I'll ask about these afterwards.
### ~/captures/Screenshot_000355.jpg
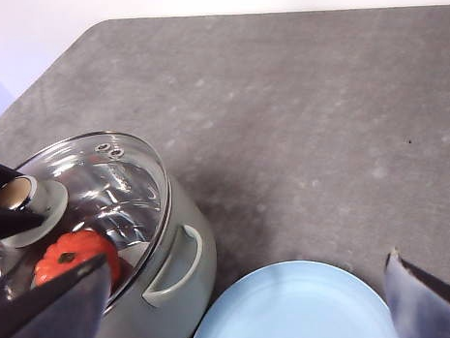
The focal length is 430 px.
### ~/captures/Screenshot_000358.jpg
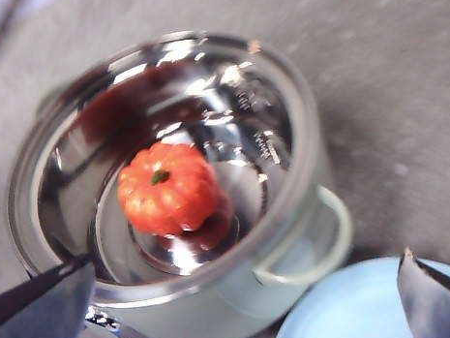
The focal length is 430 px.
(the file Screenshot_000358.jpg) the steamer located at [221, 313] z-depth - 28.4 cm
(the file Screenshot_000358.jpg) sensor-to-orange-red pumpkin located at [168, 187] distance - 33.2 cm
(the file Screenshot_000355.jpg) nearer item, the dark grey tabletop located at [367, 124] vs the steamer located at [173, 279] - the steamer
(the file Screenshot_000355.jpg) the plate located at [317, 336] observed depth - 40.4 cm
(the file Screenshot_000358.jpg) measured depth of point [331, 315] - 34.5 cm
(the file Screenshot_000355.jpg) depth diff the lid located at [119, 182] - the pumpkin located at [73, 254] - 7.1 cm
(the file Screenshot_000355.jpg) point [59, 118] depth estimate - 83.7 cm
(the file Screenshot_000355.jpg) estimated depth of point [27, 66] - 137.6 cm
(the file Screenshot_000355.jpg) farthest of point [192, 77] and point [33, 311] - point [192, 77]
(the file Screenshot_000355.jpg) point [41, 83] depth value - 96.0 cm
